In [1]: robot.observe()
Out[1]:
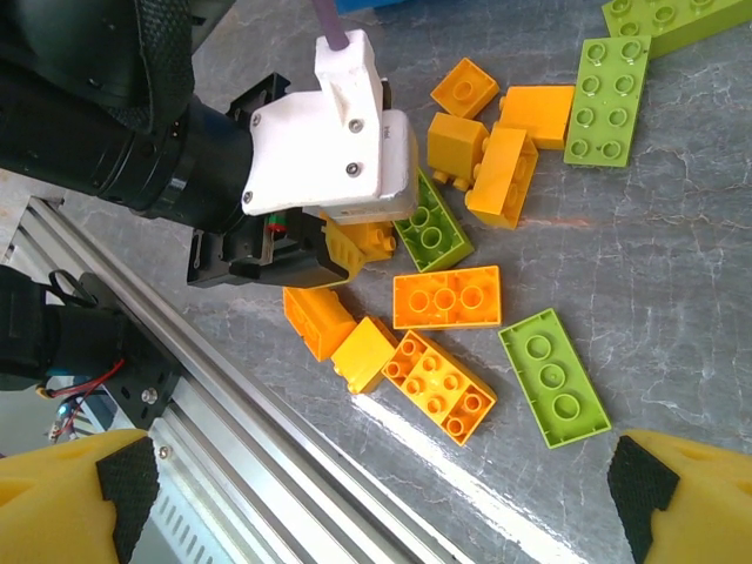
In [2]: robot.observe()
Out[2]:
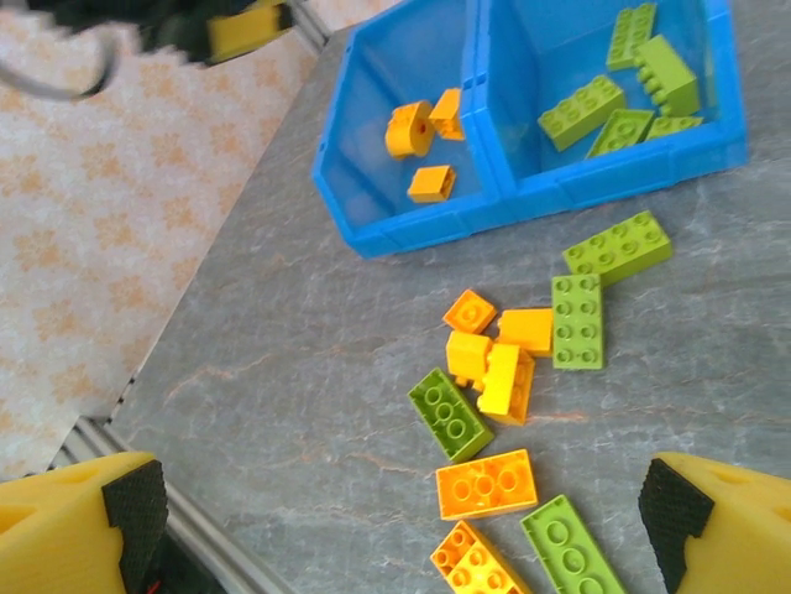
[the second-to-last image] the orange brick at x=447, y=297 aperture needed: 3.1 centimeters
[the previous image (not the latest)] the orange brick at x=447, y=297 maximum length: 6.4 centimeters
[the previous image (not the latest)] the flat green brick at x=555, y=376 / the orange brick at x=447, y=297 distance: 7.1 centimeters
